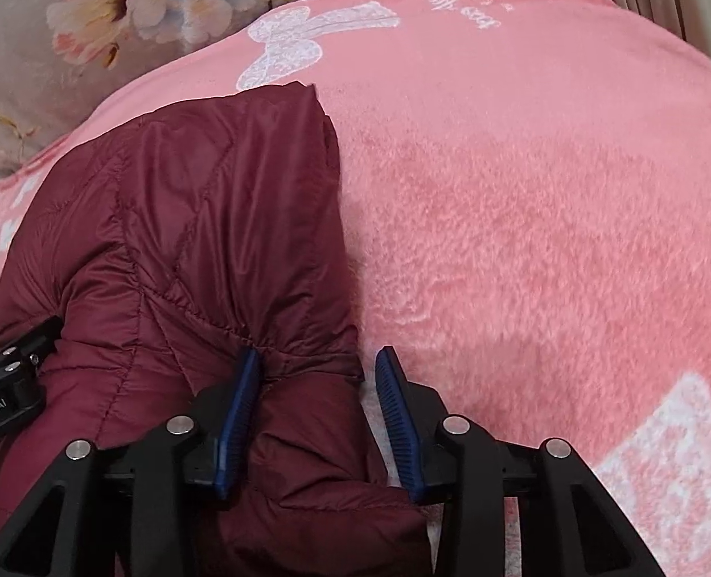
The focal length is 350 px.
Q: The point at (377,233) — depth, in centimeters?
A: ~16.5 centimeters
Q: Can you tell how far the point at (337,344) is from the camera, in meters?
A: ~0.126 meters
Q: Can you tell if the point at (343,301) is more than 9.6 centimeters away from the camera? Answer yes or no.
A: yes
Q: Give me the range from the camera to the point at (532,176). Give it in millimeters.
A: ~159 millimeters
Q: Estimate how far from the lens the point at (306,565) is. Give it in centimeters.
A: ~7.2 centimeters
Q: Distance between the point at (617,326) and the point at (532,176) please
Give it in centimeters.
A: ~8.8 centimeters
